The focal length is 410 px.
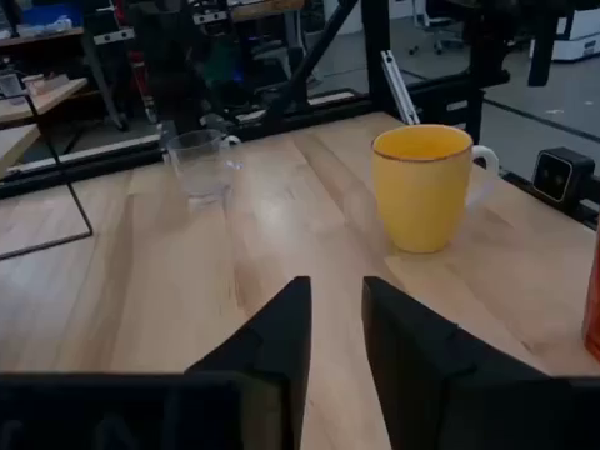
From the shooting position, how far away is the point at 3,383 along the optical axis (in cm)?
3.4

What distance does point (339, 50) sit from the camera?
399.2 cm

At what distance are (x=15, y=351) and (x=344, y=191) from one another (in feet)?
1.273

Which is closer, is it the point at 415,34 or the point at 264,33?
the point at 264,33

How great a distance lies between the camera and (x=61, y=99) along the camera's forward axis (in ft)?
6.864

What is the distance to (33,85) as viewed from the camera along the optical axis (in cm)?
222.8

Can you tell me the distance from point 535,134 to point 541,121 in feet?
0.829

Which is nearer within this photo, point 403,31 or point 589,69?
point 589,69

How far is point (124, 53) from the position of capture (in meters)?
0.536

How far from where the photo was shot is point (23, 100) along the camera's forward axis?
2.079 m

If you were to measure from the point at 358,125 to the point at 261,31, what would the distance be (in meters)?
2.773

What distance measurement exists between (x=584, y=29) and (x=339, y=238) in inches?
187.86

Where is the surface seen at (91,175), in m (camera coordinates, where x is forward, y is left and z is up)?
(0.725, 0.371, 0.088)

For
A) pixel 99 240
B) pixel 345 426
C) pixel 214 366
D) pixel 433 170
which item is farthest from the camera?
pixel 99 240

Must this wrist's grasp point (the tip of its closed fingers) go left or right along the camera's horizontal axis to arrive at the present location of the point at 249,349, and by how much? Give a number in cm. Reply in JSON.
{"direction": "left", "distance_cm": 2.0}

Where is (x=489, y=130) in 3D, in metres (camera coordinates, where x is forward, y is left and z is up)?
(2.912, -1.376, 0.686)

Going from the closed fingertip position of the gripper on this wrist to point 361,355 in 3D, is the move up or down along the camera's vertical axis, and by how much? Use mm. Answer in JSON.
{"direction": "down", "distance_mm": 77}

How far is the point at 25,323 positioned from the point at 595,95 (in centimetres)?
404.7

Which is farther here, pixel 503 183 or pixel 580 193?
pixel 503 183

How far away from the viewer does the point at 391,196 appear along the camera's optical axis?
1.201 ft

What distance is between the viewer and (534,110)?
313.5 cm

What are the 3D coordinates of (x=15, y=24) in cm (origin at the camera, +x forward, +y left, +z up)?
(368.5, 256.9, 181.3)

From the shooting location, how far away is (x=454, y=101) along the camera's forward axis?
2.715 feet

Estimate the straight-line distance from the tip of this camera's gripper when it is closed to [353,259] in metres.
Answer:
0.296

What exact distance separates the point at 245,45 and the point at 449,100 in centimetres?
256.9

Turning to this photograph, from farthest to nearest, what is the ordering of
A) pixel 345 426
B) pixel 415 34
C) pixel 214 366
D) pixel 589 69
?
pixel 415 34, pixel 589 69, pixel 345 426, pixel 214 366

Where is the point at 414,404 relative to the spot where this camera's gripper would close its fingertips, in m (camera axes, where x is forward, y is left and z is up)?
(-0.038, -0.008, -0.011)
